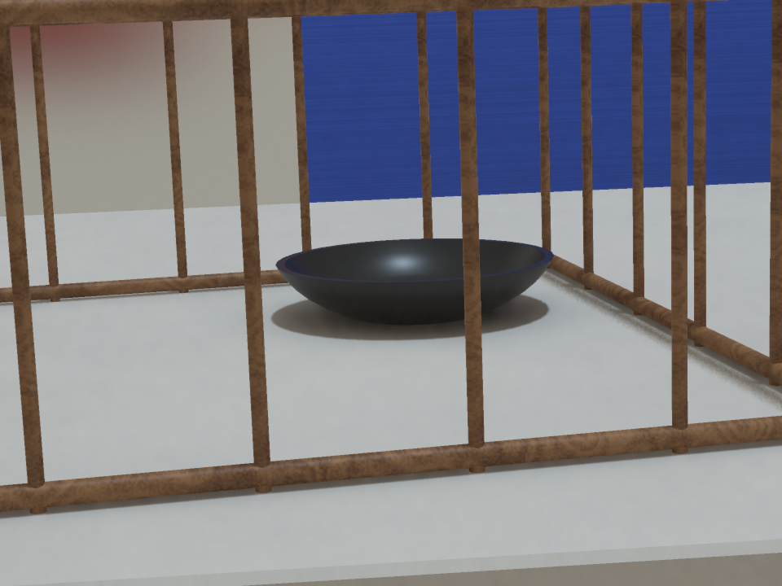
How far back from the lens is the bowl at column 410, row 266?
Options: 6 centimetres | 13 centimetres | 57 centimetres | 28 centimetres
Answer:
57 centimetres
What's the camera's distance to pixel column 640, row 198?
Options: 26 centimetres | 102 centimetres | 13 centimetres | 51 centimetres
Answer:
51 centimetres
I want to know how far pixel column 690, row 273 is from the camera.
Options: 235 centimetres | 118 centimetres | 466 centimetres | 60 centimetres
Answer:
60 centimetres
What is the true 3D distance from pixel column 641, row 397 to the bowl at column 410, row 266?
Options: 38 centimetres | 18 centimetres
Answer:
18 centimetres
Estimate the camera's range to pixel column 641, row 397.
Options: 21 centimetres | 41 centimetres | 81 centimetres | 10 centimetres
Answer:
41 centimetres
I need to know if pixel column 679, row 167 is closer than 80 centimetres to the camera.
Options: Yes | No
Answer:
Yes
